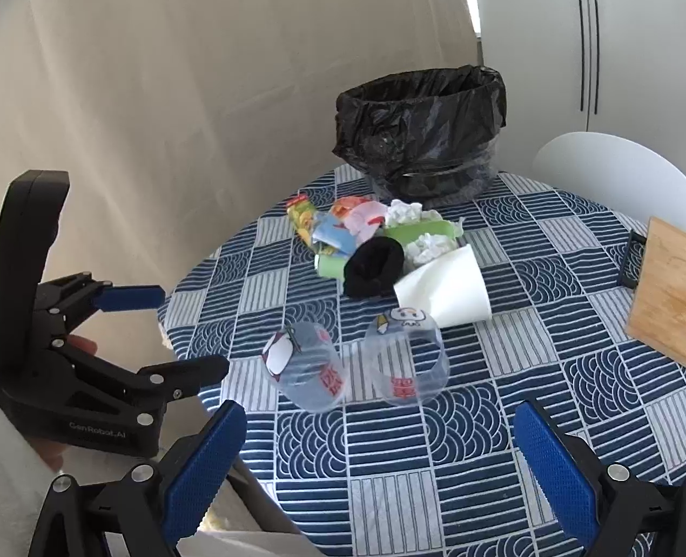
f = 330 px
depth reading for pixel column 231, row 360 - 38.7 cm
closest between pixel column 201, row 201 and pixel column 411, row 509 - Pixel column 411, row 509
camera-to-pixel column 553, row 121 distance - 111.9 cm
